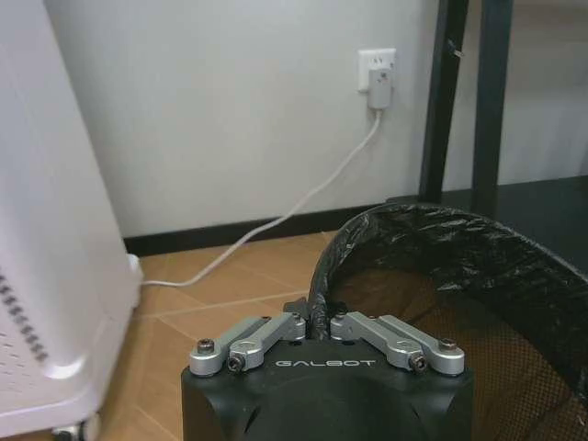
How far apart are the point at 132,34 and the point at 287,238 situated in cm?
55.8

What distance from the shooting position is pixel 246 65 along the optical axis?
0.753 m

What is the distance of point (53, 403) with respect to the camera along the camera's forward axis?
17.33 inches

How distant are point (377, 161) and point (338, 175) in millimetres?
102

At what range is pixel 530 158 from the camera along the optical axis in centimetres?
98.3

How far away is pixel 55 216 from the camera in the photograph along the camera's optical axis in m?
0.431

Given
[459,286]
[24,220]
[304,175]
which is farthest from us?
[304,175]

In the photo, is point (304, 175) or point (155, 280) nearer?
point (155, 280)

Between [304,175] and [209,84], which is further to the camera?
[304,175]

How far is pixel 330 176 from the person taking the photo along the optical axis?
35.62 inches

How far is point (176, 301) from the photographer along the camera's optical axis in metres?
0.754

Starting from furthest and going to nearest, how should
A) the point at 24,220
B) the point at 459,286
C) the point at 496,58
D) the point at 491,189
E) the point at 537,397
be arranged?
1. the point at 491,189
2. the point at 496,58
3. the point at 24,220
4. the point at 459,286
5. the point at 537,397

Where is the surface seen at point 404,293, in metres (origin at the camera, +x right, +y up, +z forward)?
(0.092, -0.058, 0.307)

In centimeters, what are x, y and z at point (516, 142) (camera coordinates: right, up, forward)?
(58.5, 22.0, 95.3)

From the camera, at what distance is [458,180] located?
3.192 ft

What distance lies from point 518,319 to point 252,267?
62.9cm

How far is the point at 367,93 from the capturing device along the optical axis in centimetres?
81.6

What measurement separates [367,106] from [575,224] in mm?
513

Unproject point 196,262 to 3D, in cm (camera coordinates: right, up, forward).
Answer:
(-24.2, -8.9, 87.6)

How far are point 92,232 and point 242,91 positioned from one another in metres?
0.428

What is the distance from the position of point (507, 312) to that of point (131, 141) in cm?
76.6

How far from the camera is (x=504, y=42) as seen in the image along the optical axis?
558mm

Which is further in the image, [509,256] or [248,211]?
[248,211]
